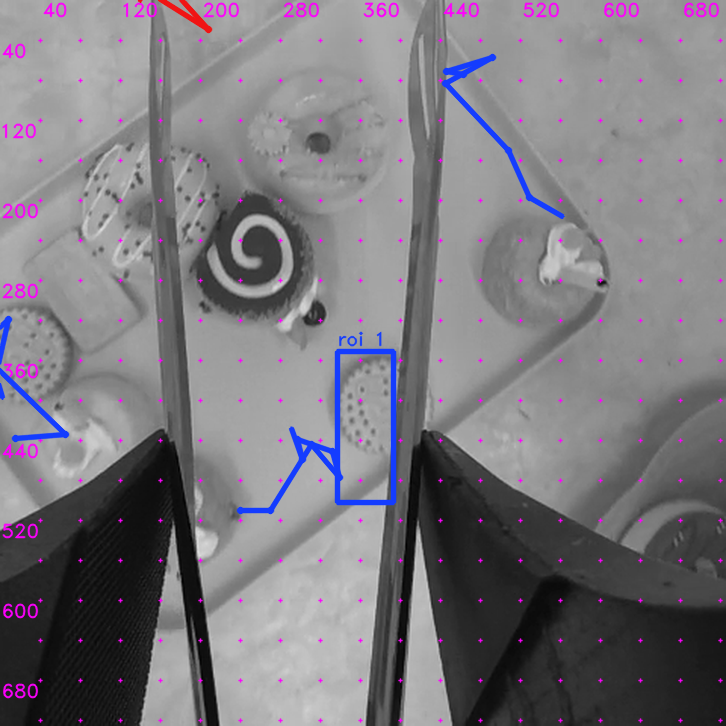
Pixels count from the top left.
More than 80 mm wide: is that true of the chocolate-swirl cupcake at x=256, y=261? No.
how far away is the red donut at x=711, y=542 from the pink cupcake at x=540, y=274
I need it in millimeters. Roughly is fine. 152 mm.
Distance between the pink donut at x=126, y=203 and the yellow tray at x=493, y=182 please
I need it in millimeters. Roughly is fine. 187 mm.
